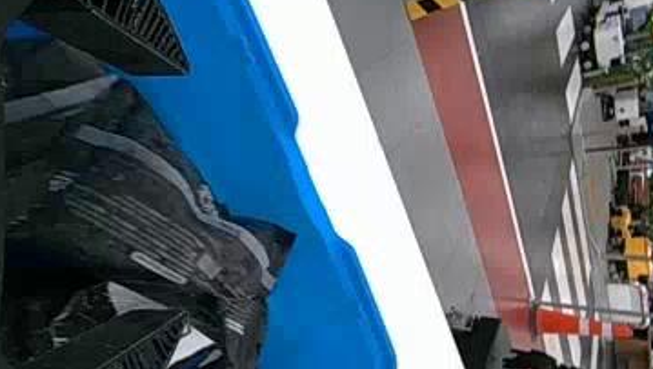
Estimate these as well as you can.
Quick check: how far is the orange cone at <577, 324> from point <401, 89>? Tell me briefly.
Answer:
The 3D distance between the orange cone at <577, 324> and point <401, 89> comes to 2.977 m.
Quick check: how far is point <108, 229> from point <171, 260>? Tell me briefly.
Answer:
The 3D distance between point <108, 229> and point <171, 260> comes to 0.027 m.
Quick check: how far is point <88, 91> from point <301, 71>? Tell me briefly.
Answer:
The 3D distance between point <88, 91> and point <301, 71> comes to 0.194 m.
Quick check: how far is point <484, 49> from point <235, 164>? Tell me briefly.
Answer:
The 3D distance between point <484, 49> and point <235, 164> comes to 3.387 m.
What distance is the orange cone at <577, 324> from the camera at? Tell me briefly.
Answer:
The range from the camera to the orange cone at <577, 324> is 3.481 m.
Check which of point <484, 49> and point <171, 260> is farther from the camera. Tell me briefly.
Answer:
Of point <484, 49> and point <171, 260>, the one farther from the camera is point <484, 49>.
